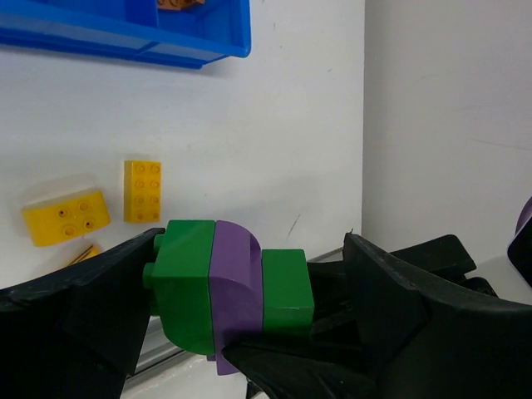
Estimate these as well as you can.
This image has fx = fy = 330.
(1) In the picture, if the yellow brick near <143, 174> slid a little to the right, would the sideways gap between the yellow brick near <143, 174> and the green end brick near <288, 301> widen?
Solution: No
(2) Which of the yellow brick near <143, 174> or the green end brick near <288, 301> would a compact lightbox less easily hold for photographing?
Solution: The yellow brick
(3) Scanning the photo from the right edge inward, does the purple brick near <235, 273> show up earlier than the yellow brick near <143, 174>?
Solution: Yes
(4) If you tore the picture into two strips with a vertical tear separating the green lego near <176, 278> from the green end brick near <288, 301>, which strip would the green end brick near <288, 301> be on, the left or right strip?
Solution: Right
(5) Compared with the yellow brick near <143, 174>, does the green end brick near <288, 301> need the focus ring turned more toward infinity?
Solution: No
